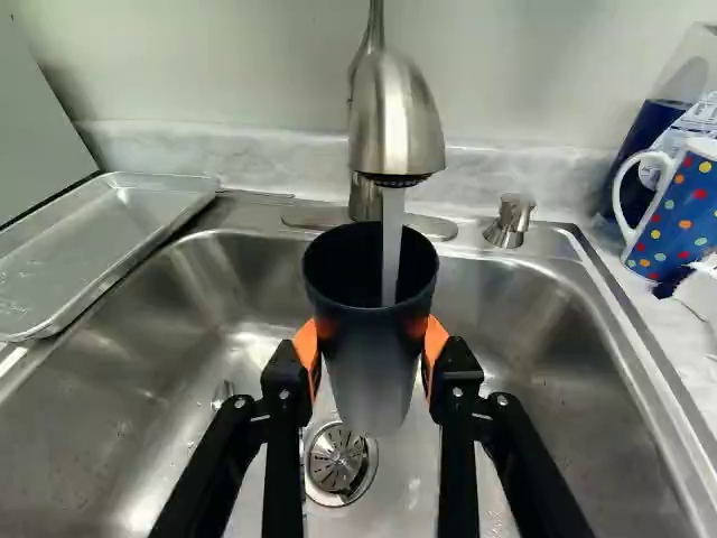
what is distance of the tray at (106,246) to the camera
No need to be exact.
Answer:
14 inches.
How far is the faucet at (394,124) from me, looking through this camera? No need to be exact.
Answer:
5 inches.
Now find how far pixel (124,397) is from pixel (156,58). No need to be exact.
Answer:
19 inches.
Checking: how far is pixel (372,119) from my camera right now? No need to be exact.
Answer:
5 inches.
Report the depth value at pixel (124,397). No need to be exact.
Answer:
13 inches.
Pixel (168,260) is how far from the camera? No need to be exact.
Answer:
14 inches.
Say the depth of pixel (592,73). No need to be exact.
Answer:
13 inches.
